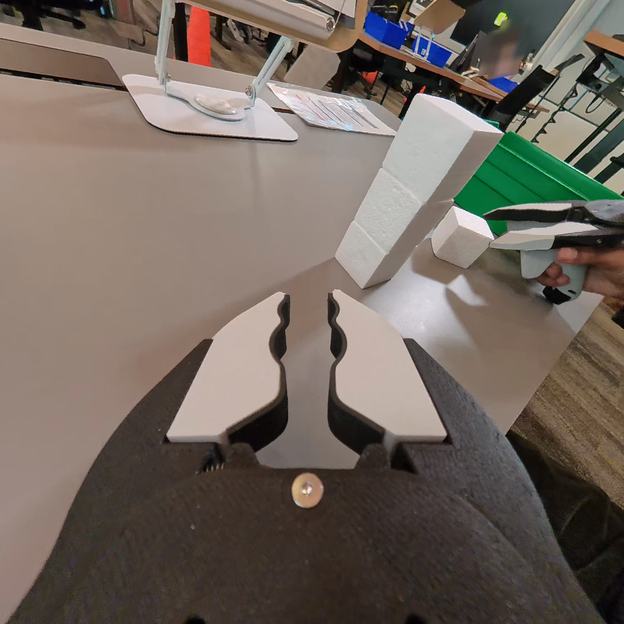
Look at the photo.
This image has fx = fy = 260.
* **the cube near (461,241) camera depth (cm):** 32.2
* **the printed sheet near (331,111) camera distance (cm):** 59.0
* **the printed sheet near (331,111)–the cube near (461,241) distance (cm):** 47.3
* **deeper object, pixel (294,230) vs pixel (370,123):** pixel (370,123)
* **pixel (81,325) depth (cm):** 16.2
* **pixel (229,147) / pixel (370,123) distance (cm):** 43.4
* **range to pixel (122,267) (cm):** 19.6
